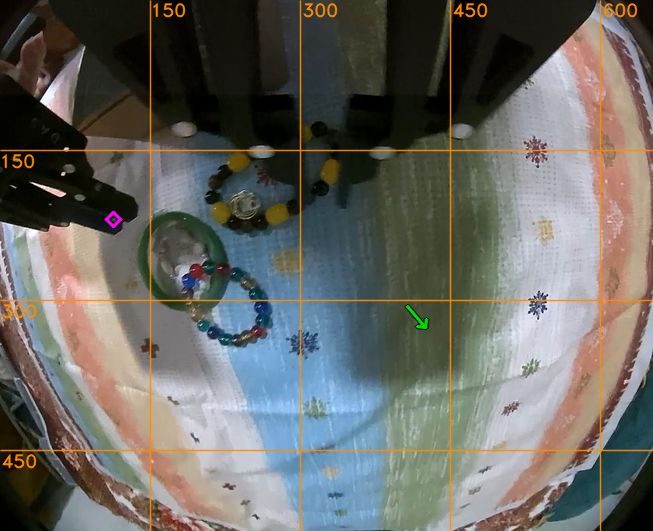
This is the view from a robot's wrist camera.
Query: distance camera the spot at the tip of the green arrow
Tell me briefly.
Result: 16.1 centimeters.
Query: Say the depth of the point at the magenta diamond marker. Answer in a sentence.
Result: The camera is 13.0 centimeters from the point at the magenta diamond marker.
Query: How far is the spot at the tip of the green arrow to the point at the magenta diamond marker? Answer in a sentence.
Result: I'd say 23.1 centimeters.
